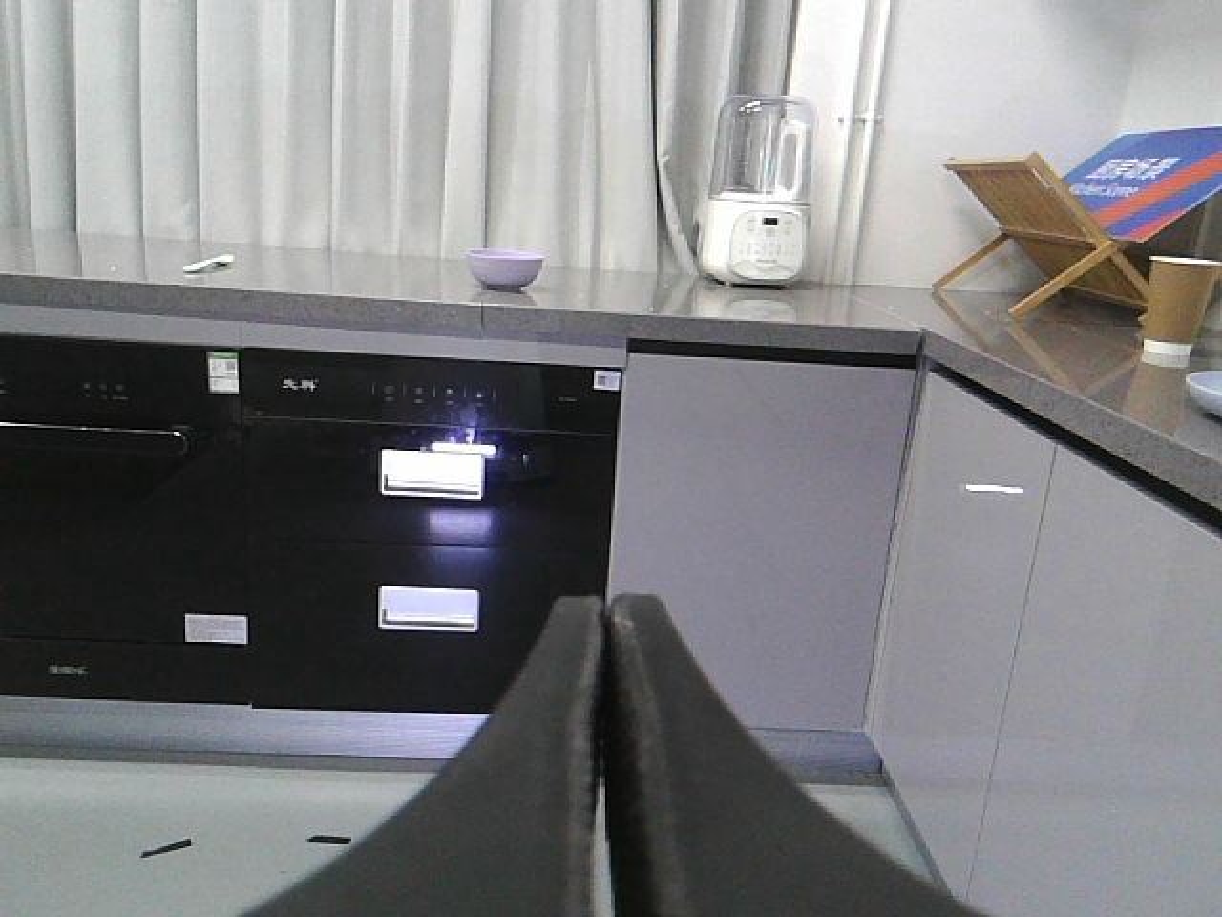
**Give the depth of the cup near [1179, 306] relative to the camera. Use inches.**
46.8 inches

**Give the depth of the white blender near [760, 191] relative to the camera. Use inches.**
68.8 inches

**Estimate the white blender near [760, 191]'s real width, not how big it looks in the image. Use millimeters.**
179 millimeters

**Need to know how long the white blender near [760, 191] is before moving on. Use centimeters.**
33.5 centimeters

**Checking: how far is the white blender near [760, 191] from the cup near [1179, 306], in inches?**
29.8 inches

